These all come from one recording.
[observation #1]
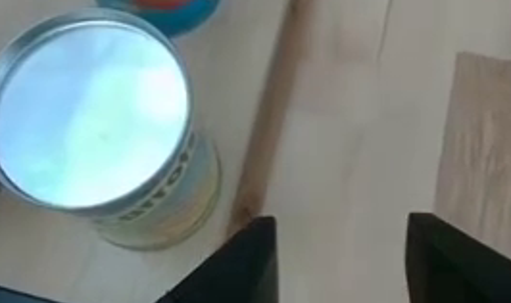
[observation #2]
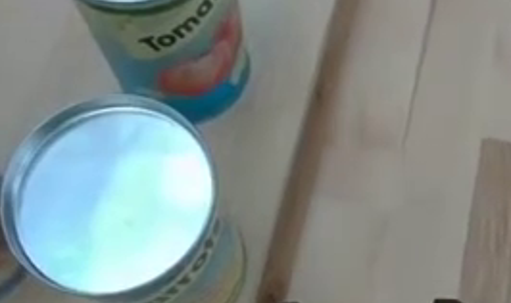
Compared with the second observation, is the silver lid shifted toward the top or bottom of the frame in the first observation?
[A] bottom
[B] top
B
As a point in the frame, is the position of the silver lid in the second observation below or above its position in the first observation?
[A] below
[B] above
A
